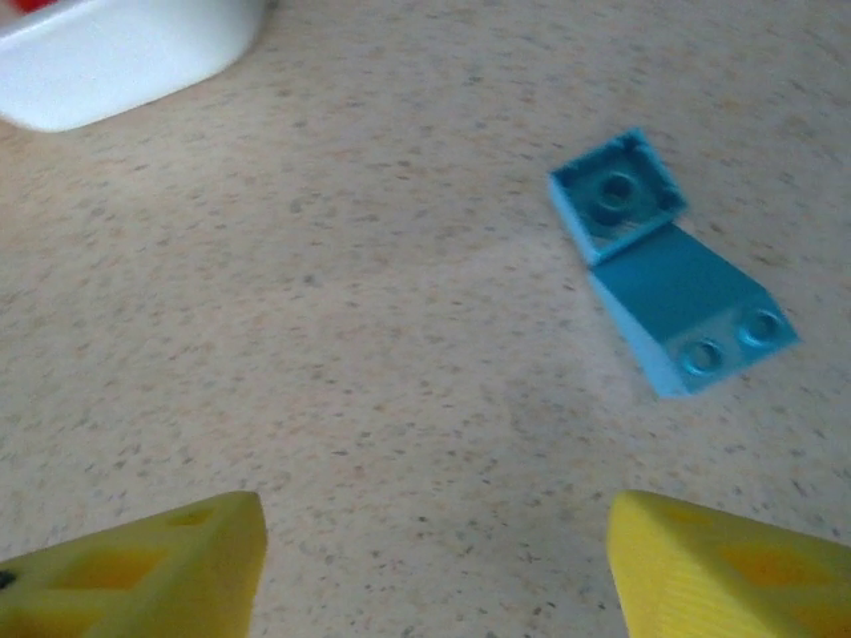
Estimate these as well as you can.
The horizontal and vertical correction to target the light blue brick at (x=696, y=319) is 70 mm right and 12 mm up.
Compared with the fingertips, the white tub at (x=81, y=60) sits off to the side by 129 mm left.
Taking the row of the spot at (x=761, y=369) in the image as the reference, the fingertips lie below it.
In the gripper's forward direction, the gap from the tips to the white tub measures 144 mm.
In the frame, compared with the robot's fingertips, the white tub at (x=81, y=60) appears higher.
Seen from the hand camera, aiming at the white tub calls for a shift up.
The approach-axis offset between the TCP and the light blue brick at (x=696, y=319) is 57 mm.
